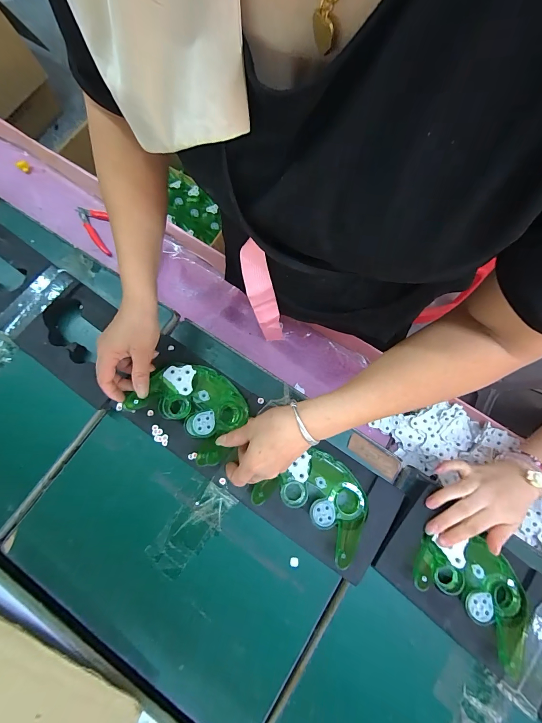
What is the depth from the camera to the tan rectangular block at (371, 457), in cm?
44.3
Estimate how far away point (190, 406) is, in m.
0.373
